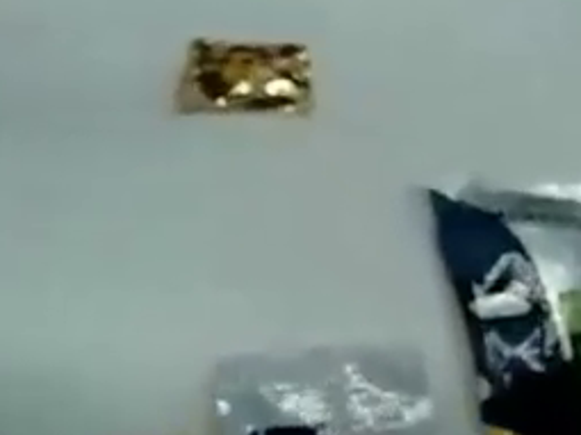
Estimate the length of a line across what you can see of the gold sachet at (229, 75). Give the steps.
Real size ≈ 6.4 cm
Edges: (183, 75), (311, 75)
Size in pixels = 311 - 183 = 128 px
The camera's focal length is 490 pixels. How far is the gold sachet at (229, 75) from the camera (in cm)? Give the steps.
Depth = focal length · real size / size in pixels = 490 · 6.4 / 128 = 24.5 cm
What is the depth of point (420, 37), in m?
0.279
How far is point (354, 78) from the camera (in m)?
0.239
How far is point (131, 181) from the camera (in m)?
0.178
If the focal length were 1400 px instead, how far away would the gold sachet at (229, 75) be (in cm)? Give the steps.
Depth = focal length · real size / size in pixels = 1400 · 6.4 / 128 = 70.0 cm
